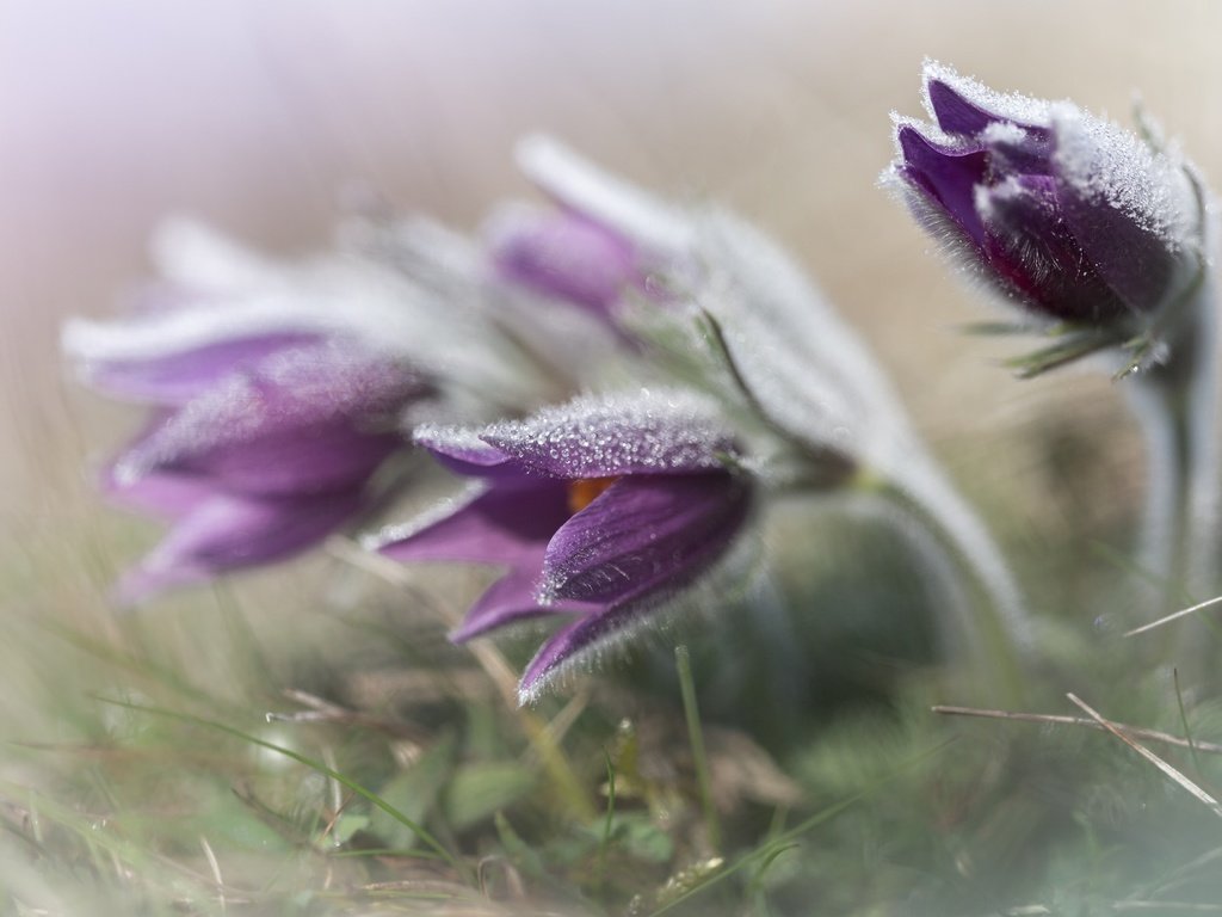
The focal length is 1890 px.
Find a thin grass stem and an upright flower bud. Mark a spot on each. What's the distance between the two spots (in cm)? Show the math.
Thin grass stem: at (697, 745), depth ~ 19.6 cm
Upright flower bud: at (1055, 211), depth ~ 17.6 cm
Difference across the image ~ 6.2 cm
Depth difference = 19.6 - 17.6 = 2.0 cm
Straight-line distance = sqrt(difference across the image**2 + depth difference**2) = sqrt(6.2**2 + 2.0**2) = 6.5 cm
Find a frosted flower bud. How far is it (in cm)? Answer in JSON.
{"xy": [584, 516], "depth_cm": 18.6}
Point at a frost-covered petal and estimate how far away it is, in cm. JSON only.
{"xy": [285, 424], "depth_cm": 21.6}
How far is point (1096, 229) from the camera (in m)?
0.178
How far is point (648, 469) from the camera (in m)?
0.191
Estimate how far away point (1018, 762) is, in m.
0.209
